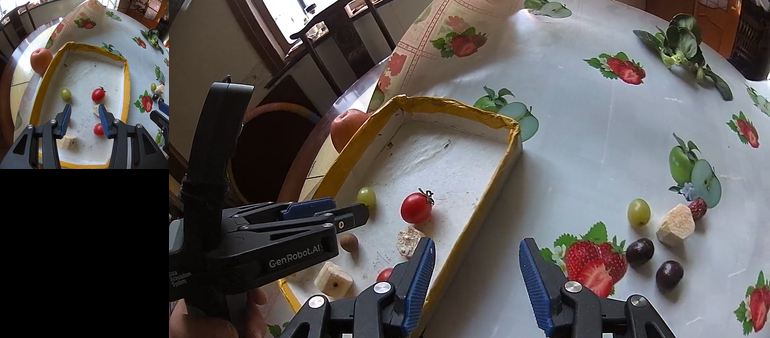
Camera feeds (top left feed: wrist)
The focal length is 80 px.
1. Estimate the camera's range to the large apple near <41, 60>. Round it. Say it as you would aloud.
seven inches
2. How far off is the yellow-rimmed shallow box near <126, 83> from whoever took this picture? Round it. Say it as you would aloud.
seven inches
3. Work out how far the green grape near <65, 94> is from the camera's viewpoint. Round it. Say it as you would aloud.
seven inches
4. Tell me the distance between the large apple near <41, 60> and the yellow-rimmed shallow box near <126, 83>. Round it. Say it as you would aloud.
nine inches
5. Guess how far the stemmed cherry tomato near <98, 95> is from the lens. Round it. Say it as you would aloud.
seven inches
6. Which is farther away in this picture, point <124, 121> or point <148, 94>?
point <148, 94>
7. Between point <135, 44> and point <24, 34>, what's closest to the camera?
point <135, 44>
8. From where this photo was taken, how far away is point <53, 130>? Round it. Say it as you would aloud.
three inches
